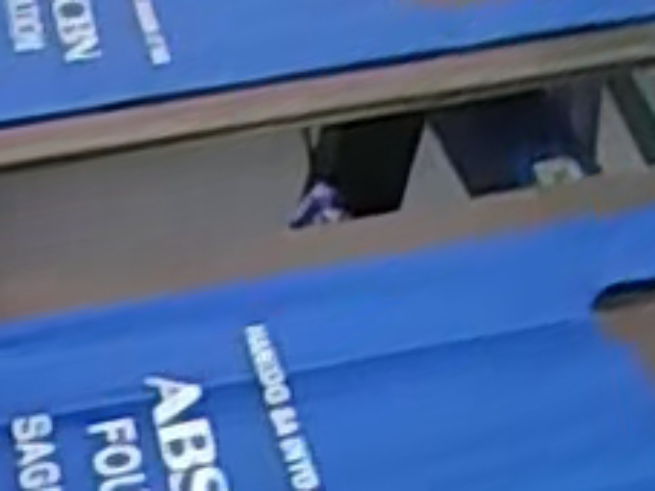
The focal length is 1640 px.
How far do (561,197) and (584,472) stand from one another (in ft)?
0.67

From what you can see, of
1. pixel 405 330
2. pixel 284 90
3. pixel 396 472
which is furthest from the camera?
pixel 284 90

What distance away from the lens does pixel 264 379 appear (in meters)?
0.75

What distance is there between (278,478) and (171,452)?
0.165 feet

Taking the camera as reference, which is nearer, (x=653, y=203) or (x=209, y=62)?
(x=653, y=203)

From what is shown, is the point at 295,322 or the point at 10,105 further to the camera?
the point at 10,105

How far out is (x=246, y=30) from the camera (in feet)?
3.33

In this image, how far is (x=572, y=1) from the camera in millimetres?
1042

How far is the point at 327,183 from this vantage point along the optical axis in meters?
1.45

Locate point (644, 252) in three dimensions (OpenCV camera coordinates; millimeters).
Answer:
(153, 3, 816)

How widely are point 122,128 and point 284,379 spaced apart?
254 mm

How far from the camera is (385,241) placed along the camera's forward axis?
0.85m

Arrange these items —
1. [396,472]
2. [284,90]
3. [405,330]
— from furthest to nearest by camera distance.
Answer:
[284,90]
[405,330]
[396,472]

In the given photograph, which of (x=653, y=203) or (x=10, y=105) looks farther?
(x=10, y=105)

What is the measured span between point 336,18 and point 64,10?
189 mm

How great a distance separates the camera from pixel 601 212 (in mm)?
851

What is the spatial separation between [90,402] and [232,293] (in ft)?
0.30

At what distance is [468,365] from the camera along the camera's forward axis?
758 mm

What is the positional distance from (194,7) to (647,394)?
0.44 meters

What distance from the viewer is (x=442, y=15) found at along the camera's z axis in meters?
1.03

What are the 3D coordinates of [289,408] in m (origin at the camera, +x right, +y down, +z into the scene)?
(-0.017, 0.073, 0.741)

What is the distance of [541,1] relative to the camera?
1041mm

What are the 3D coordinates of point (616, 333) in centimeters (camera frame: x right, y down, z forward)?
(13.1, 4.0, 76.6)
